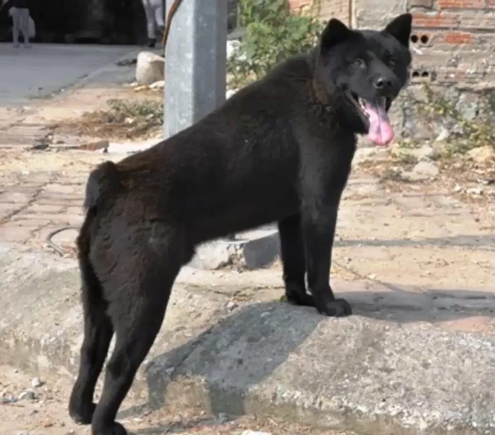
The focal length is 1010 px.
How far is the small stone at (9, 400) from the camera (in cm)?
426.2
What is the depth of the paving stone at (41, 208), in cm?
702.7
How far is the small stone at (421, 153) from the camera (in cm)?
857.0
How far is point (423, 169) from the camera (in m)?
8.125
